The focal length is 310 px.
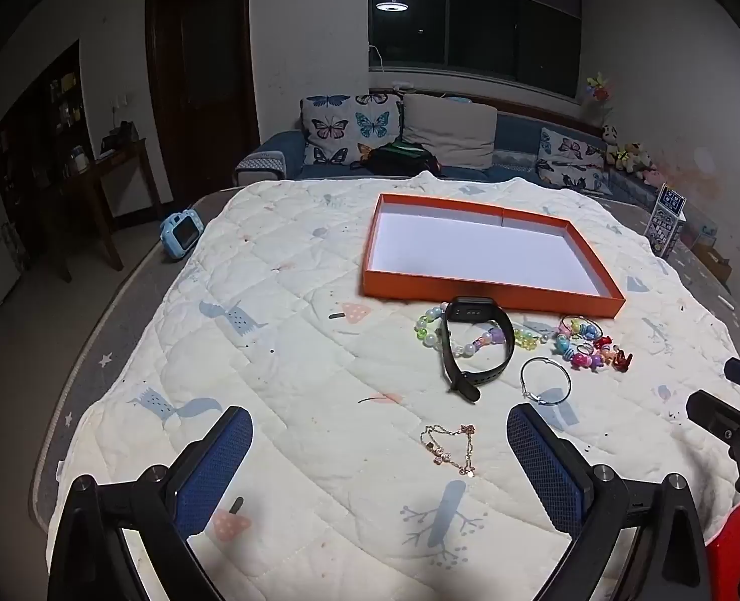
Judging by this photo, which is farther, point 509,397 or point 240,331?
point 240,331

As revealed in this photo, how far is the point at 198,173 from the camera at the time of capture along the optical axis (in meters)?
2.06

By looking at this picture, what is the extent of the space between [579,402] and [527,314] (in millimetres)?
112

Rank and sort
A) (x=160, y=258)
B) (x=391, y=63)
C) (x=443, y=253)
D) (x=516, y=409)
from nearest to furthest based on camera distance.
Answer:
1. (x=516, y=409)
2. (x=443, y=253)
3. (x=160, y=258)
4. (x=391, y=63)

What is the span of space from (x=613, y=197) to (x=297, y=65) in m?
2.32

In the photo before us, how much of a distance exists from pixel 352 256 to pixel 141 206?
2.84 m

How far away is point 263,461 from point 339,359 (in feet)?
0.34

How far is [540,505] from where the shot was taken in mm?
147

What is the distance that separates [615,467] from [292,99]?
7.620ft

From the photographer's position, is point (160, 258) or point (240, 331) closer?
point (240, 331)

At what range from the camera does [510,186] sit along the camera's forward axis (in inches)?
21.49

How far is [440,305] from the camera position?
0.29 metres

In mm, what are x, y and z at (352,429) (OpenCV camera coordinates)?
(-13, 90, 203)

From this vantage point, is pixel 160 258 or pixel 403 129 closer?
pixel 160 258

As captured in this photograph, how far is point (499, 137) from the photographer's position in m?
1.77

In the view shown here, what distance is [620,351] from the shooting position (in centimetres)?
22.8

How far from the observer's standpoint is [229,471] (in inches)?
3.33

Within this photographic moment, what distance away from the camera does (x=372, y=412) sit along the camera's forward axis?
0.21m

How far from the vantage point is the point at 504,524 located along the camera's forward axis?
0.14 m

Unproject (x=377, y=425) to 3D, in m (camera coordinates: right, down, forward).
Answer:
(0.005, 0.088, 0.205)

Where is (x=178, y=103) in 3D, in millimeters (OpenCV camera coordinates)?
(-1458, -1518, 1647)

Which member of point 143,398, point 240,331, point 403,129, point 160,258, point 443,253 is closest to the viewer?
point 143,398

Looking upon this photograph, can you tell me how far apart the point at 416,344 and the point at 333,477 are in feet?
0.43
